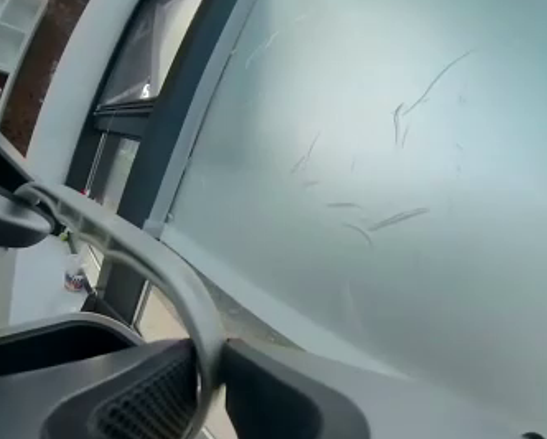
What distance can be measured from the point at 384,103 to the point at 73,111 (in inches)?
55.70

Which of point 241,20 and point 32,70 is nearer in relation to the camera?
point 241,20

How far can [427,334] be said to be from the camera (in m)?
0.296

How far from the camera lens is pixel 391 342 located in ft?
1.039

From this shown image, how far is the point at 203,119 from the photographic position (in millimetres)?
619

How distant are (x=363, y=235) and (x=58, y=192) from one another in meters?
0.362

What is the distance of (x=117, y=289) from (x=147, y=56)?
1.202 m

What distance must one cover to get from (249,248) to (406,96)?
0.369 m

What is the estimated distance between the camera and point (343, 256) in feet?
1.233

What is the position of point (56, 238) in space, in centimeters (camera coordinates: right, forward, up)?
(-108.7, 96.3, -9.9)

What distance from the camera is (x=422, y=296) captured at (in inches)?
12.18

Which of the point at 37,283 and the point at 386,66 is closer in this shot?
the point at 386,66

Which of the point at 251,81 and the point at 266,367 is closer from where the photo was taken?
the point at 266,367

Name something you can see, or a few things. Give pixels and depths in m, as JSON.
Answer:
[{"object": "handle", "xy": [137, 259], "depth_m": 0.101}]

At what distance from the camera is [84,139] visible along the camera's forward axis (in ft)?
3.495

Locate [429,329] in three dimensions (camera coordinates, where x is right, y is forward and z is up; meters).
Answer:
(0.206, 0.296, -0.138)

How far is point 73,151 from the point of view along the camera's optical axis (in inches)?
41.41

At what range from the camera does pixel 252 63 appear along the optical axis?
55.5cm
